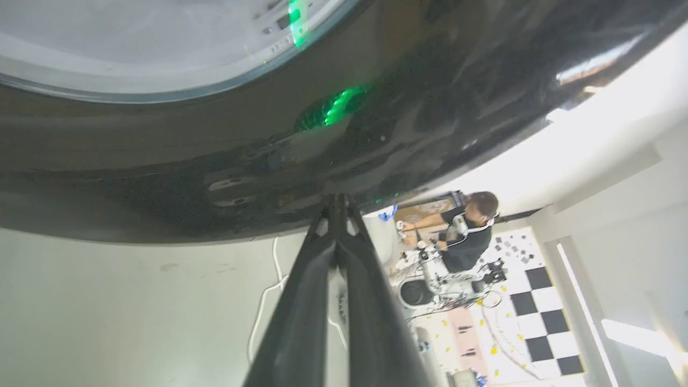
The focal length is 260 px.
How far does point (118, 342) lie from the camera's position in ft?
1.454

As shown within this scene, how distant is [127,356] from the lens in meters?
0.451

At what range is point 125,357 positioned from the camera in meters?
0.447

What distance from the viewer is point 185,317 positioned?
23.06 inches

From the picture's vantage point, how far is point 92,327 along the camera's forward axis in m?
0.411

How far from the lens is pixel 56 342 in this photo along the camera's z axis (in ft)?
1.185

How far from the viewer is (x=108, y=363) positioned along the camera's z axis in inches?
16.50
